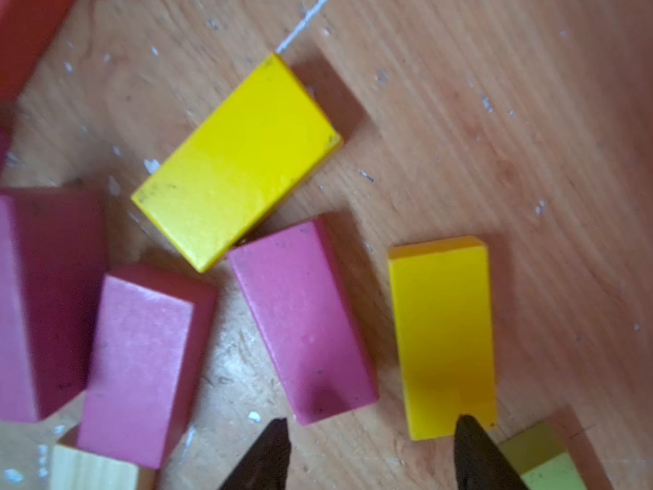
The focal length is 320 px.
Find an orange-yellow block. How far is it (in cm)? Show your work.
Pixel: (443, 335)
Endpoints: (396, 343), (493, 333)
Apparent span = √((493 - 396)² + (343 - 333)²) = 98 px
Real span ≈ 3.1 cm
Depth = focal length × real span / apparent span = 320 × 3.1 / 98 = 10.1 cm
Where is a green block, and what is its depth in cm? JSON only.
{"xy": [564, 489], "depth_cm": 11.6}
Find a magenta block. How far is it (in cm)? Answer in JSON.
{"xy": [301, 316], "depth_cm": 10.1}
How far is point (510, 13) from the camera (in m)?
0.100
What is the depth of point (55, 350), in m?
0.095
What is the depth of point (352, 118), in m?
0.105
